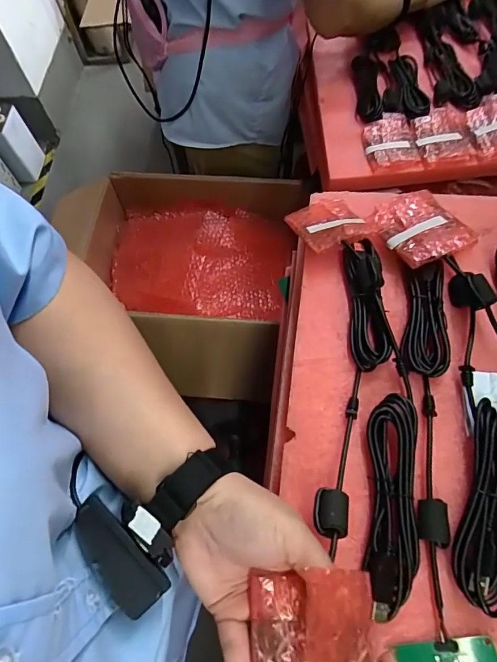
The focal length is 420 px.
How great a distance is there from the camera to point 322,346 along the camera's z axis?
41.1 cm

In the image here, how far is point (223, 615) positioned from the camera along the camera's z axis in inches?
10.39

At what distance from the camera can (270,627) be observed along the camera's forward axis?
0.823ft

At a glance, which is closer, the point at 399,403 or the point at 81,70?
the point at 399,403

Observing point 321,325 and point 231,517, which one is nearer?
point 231,517

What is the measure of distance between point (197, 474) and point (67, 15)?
6.865 feet

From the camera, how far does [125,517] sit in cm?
25.0

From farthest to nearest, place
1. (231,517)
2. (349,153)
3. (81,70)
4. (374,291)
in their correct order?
(81,70) → (349,153) → (374,291) → (231,517)

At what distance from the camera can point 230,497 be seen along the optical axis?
0.26 metres

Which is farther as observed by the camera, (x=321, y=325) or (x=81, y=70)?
(x=81, y=70)

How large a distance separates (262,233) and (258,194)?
0.08 meters

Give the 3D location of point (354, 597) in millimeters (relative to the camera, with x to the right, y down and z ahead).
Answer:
(64, 161, 255)

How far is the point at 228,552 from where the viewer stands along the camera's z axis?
0.26 metres

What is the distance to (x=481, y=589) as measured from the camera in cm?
29.6

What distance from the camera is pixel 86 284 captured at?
0.31m

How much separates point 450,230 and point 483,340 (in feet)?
0.38

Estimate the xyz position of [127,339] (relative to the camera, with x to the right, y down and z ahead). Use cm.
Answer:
(-8.9, 0.6, 31.0)

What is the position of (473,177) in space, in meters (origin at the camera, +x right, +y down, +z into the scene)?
(0.331, -0.226, 0.619)

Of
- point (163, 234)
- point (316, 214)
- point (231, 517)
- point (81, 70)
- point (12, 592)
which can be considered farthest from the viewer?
point (81, 70)

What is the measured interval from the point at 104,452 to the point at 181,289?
0.57 meters

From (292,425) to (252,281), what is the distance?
0.50 metres

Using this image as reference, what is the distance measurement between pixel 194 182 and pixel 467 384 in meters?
0.64

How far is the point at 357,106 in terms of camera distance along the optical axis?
668 millimetres
